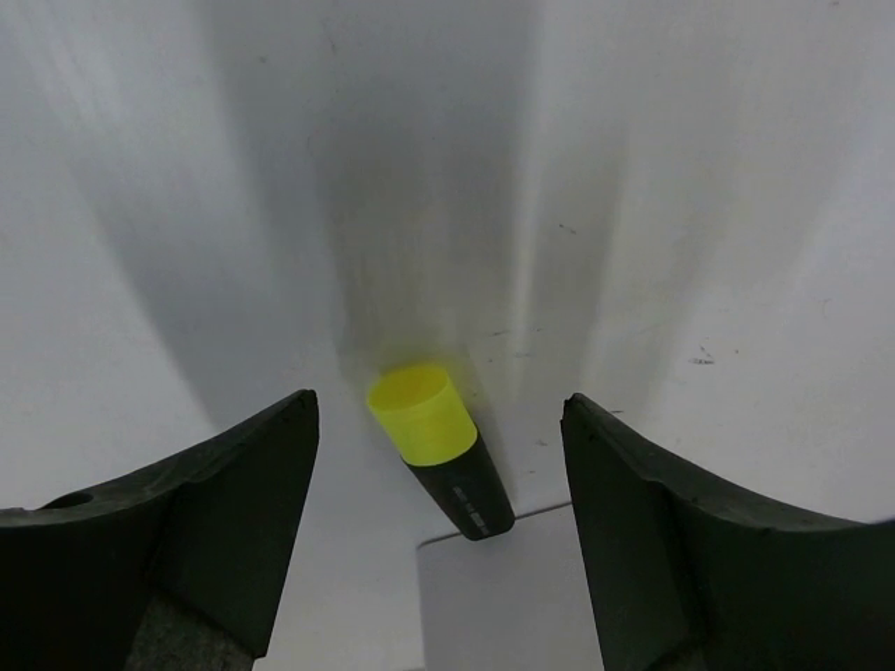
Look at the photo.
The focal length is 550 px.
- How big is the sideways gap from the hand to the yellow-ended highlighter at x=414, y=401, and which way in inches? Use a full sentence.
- Measured sideways from the fingers, the position of the yellow-ended highlighter at x=414, y=401 is 0.3 inches to the left.
